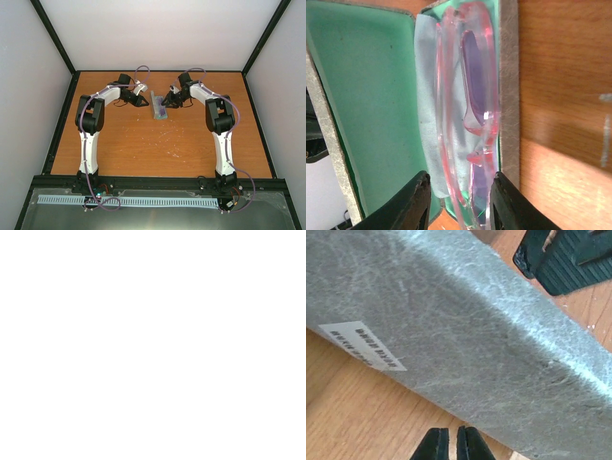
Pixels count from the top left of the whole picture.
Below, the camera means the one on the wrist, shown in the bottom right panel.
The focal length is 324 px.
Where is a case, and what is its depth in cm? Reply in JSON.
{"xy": [459, 320], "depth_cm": 7.8}
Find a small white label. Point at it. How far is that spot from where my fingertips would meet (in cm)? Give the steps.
Where the fingertips would meet: pixel (452, 448), depth ≈ 9.5 cm
Small white label: pixel (362, 346), depth ≈ 10.4 cm
Forward = object depth - fingertip depth = 10.4 - 9.5 = 0.9 cm
Right of the fingertips ≈ -2.9 cm
Down from the fingertips ≈ -2.9 cm
Straight-line distance = √(forward² + right² + down²) = √(0.9² + (-2.9)² + (-2.9)²) = 4.2 cm
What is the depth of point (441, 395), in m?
0.116
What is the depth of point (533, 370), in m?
0.085
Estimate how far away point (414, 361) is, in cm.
10.1
